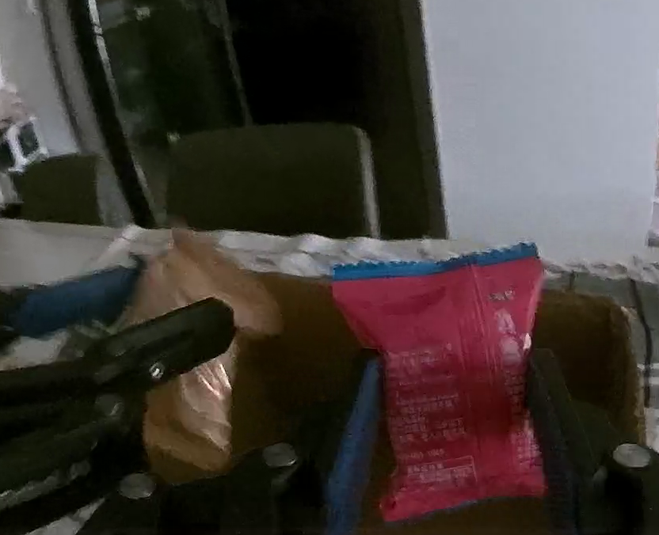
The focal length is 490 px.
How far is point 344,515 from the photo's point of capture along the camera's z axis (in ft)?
0.25

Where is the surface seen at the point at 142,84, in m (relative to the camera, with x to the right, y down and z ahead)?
(-0.770, -0.683, 1.737)

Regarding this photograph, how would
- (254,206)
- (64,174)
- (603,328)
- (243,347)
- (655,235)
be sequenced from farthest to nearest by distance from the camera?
(655,235), (64,174), (254,206), (243,347), (603,328)

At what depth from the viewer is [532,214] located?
1288 millimetres

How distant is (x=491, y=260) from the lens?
4.77 inches

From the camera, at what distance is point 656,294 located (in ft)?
1.18

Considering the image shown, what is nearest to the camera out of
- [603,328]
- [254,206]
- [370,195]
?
[603,328]

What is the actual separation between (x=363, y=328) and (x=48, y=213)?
101.7cm

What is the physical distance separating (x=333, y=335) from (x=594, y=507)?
221 millimetres

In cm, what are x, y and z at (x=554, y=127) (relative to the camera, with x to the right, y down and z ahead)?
(56.2, -35.8, 111.1)

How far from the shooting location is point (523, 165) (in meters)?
1.21

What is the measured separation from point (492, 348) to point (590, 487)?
0.05 meters

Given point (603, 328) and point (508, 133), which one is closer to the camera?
point (603, 328)

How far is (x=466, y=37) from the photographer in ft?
3.49

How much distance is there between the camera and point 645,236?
1188 mm

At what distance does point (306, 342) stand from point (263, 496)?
0.22m

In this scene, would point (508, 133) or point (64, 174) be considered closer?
point (64, 174)

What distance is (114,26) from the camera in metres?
1.62

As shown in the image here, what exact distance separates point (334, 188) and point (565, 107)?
30.93 inches

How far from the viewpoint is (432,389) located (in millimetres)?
113

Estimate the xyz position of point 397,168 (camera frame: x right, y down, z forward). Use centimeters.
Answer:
(20.8, -31.1, 150.3)

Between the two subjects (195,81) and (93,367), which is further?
(195,81)

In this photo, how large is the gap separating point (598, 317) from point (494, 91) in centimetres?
106.9
